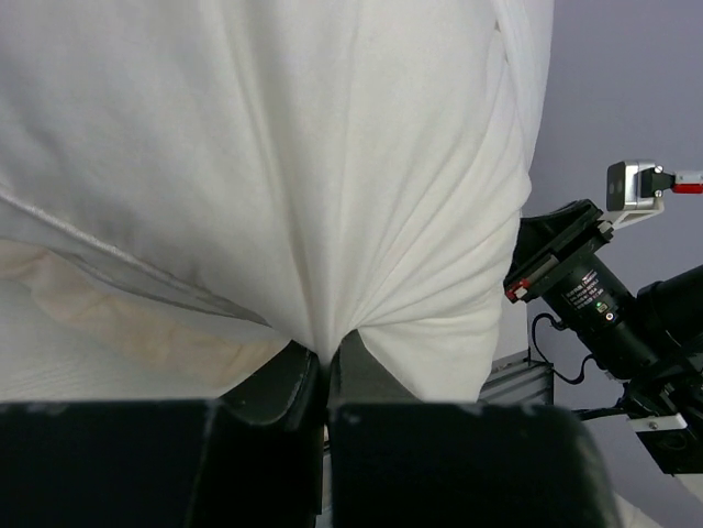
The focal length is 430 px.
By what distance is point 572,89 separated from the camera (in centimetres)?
73.2

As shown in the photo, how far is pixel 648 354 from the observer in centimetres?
33.3

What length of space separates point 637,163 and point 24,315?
0.48m

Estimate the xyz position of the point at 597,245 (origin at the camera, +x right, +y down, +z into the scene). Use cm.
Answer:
(19.5, -1.7, 33.7)

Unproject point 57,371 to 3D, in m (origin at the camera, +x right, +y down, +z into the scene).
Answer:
(-0.219, 0.078, 0.325)

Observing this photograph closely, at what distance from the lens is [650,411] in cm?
33.0

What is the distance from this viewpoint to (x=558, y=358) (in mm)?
779

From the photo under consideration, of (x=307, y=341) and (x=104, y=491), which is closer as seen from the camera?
(x=104, y=491)

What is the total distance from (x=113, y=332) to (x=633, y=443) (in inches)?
30.28

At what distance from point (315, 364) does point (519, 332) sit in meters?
0.73

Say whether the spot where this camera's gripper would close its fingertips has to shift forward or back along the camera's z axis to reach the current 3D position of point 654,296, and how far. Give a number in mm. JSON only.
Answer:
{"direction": "forward", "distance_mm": 173}

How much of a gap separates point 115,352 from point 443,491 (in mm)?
377

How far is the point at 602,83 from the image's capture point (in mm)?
695

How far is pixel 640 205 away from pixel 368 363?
33.5cm

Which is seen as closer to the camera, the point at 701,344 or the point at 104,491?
the point at 104,491

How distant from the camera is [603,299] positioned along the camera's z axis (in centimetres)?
34.0

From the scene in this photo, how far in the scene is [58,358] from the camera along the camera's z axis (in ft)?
1.07

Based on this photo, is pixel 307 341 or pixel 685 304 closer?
pixel 307 341

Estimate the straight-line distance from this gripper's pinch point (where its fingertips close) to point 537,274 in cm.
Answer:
25.0

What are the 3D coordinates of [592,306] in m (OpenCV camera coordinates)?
(0.194, 0.031, 0.341)

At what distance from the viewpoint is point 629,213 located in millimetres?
341

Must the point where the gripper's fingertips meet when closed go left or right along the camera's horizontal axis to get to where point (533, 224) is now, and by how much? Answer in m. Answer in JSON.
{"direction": "right", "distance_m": 0.159}

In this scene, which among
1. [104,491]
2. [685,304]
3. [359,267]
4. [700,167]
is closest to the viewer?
[104,491]

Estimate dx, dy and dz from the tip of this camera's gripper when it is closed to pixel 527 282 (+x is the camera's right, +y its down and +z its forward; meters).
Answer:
(0.150, -0.005, 0.199)

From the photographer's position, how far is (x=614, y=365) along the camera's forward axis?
348mm

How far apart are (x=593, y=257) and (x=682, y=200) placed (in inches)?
16.10

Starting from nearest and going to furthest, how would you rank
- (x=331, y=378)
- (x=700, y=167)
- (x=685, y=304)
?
1. (x=331, y=378)
2. (x=685, y=304)
3. (x=700, y=167)
